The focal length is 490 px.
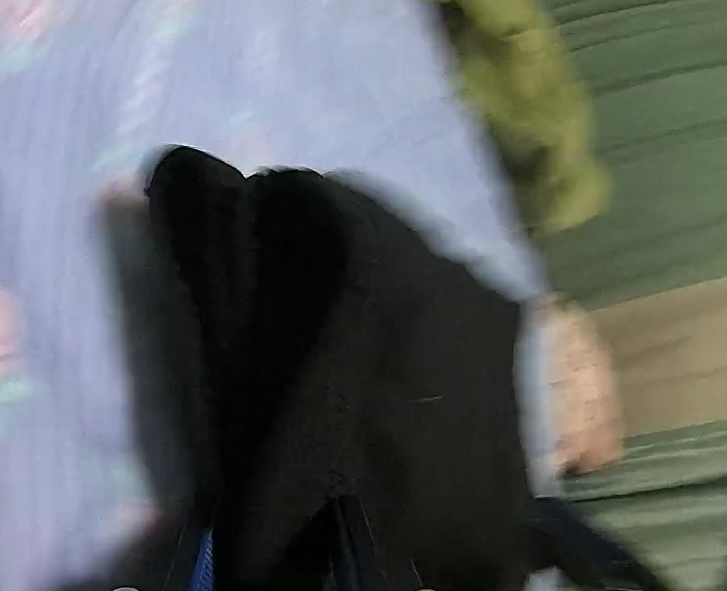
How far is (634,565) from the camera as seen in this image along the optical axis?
163 millimetres

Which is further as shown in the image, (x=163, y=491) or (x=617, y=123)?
(x=617, y=123)

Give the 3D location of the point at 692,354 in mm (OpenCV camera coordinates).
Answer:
(987, 119, 1218)

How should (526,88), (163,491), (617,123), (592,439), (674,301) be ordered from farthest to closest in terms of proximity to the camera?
(617,123) > (674,301) > (592,439) > (526,88) > (163,491)

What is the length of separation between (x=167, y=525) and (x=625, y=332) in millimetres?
1527

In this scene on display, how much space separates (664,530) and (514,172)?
1.063 metres

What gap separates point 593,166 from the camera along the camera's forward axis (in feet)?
2.128

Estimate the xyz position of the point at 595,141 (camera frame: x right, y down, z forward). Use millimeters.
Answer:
(816, -559, 1531)

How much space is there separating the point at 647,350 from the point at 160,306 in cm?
150.7

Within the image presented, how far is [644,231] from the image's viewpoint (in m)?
1.372

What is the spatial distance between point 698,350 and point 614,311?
30.0 centimetres

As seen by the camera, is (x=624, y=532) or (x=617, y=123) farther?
(x=617, y=123)

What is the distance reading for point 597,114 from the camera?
1.514 meters

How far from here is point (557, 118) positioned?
24.37 inches

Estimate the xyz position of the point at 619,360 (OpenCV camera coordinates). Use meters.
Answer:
(0.787, 0.160, 1.347)

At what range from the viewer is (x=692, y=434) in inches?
43.95

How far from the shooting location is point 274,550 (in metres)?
0.095

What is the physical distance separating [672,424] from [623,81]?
3.739 ft

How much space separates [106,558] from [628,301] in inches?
61.64

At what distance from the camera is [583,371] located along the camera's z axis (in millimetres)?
1027

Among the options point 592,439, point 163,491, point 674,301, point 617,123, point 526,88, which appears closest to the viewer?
point 163,491

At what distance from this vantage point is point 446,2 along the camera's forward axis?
0.667 m
